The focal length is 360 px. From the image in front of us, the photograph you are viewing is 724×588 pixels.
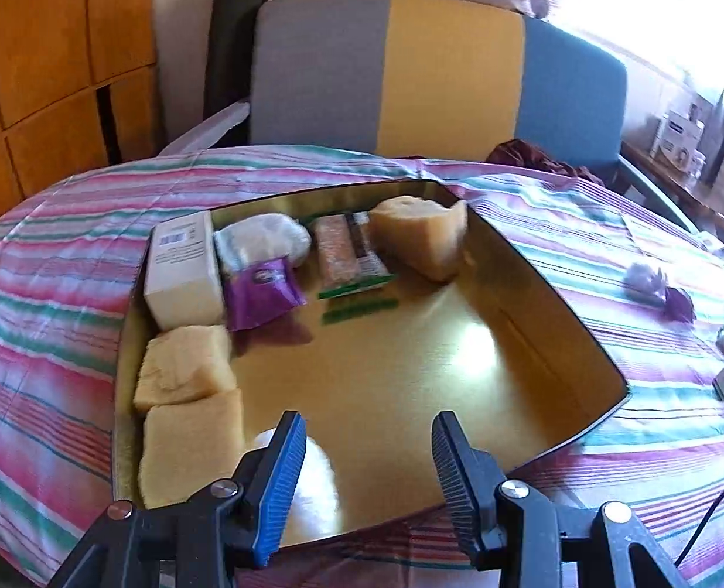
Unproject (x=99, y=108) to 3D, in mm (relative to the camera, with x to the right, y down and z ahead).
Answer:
(-829, -612, 805)

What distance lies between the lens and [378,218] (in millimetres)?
294

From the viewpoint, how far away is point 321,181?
0.450m

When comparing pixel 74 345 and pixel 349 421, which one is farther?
pixel 74 345

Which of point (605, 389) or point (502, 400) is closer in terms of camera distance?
point (605, 389)

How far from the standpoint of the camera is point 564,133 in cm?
86.0

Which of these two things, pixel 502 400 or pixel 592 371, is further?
pixel 502 400

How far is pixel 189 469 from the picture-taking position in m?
0.144

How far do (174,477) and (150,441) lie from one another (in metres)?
0.025

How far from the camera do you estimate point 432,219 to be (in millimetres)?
265

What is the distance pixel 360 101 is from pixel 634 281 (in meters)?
0.821

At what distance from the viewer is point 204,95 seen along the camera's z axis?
98.6 centimetres

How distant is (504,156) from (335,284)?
1.956 feet

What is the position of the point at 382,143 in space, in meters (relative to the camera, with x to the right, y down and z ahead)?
(0.055, -0.424, 0.948)

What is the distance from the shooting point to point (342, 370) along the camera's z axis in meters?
0.238

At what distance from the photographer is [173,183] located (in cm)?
46.1

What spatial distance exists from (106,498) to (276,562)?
0.115m

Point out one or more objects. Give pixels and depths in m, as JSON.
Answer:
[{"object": "white box", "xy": [183, 272], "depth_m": 0.228}]
